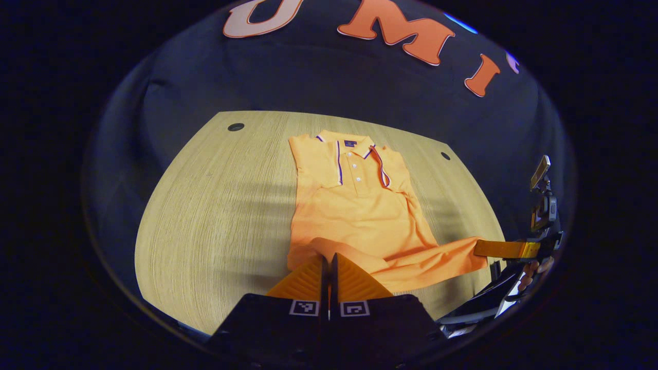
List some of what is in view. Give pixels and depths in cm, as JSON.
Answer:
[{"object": "orange polo shirt", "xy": [354, 210], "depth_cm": 31.3}, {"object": "wooden table", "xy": [216, 215], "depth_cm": 24.6}]

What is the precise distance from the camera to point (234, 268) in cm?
19.5

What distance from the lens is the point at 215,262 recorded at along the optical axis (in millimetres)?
190

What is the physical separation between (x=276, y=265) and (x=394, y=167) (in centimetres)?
38.9

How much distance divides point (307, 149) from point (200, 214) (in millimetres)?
307

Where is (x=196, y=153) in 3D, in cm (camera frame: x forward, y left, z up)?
(33.5, 36.2, 10.7)

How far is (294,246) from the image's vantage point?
0.799 ft

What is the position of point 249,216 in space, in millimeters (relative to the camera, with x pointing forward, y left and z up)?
(264, 140, -56)

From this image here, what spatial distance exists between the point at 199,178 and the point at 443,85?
0.824m

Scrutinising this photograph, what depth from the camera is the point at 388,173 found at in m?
0.400

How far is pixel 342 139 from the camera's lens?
493mm

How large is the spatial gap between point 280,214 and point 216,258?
0.148 meters

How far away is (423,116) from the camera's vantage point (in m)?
0.542

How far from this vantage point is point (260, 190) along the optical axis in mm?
306

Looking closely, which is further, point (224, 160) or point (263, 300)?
point (224, 160)

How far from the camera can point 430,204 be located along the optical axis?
37.1 centimetres

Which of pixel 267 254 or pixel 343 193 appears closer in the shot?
pixel 267 254

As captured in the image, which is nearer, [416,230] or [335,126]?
[416,230]
